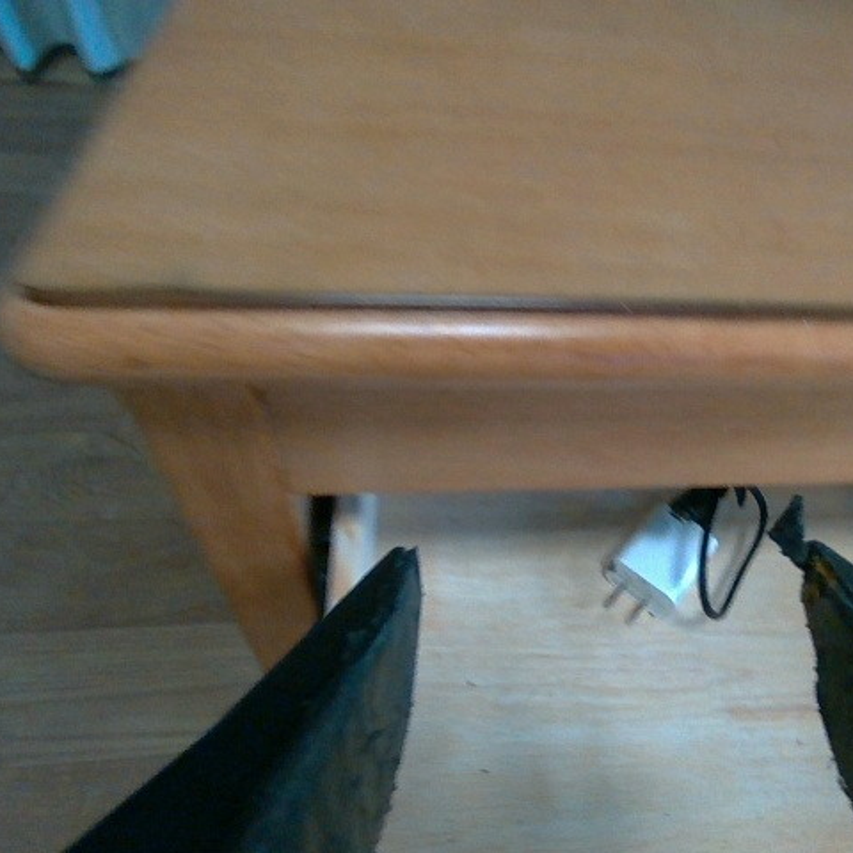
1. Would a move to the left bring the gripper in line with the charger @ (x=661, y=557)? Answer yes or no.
no
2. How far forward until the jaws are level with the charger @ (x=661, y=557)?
20.1 centimetres
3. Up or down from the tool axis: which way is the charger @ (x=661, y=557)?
down
